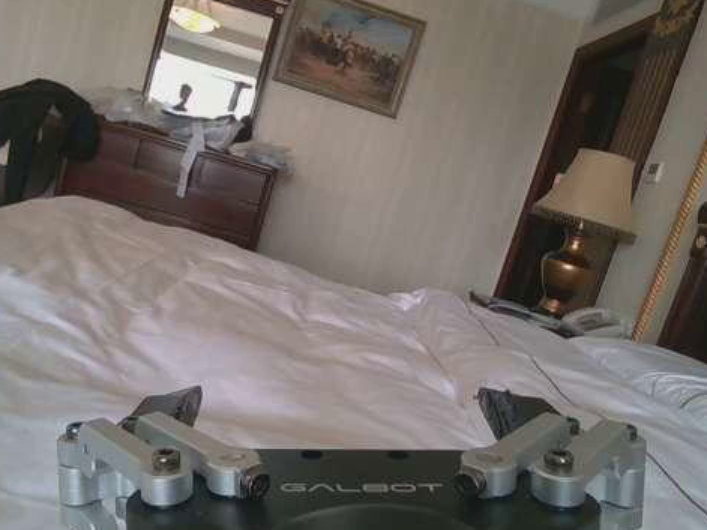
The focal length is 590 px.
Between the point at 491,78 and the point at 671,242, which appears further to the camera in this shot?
the point at 491,78

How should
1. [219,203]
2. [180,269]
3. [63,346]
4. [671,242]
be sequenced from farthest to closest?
[219,203] > [671,242] > [180,269] > [63,346]

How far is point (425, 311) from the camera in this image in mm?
1622

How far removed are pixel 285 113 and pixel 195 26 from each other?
29.52 inches

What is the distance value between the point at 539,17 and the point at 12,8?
10.649 feet

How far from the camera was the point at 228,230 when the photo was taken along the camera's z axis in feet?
10.752

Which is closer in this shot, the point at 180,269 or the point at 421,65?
the point at 180,269

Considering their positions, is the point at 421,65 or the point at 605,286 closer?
the point at 605,286

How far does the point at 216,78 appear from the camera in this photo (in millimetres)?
3562

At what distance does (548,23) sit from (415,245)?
1612 millimetres

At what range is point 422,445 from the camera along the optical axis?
737mm

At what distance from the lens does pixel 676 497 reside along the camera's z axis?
26.35 inches

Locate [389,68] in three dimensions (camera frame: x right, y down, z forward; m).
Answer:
(0.221, -1.228, 3.677)

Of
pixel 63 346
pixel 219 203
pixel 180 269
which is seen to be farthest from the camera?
pixel 219 203

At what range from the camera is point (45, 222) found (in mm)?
1328

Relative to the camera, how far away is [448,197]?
3.849 metres

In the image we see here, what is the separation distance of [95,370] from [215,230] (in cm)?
266.0

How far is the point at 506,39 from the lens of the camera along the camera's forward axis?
372.0cm

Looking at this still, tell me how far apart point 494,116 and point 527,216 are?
673 mm

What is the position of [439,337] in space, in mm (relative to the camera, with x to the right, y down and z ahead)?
(187, 159, 1315)

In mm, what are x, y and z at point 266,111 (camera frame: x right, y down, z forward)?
(-549, -963, 3658)

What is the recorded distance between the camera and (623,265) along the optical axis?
262.6 cm

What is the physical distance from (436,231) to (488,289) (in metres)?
0.526
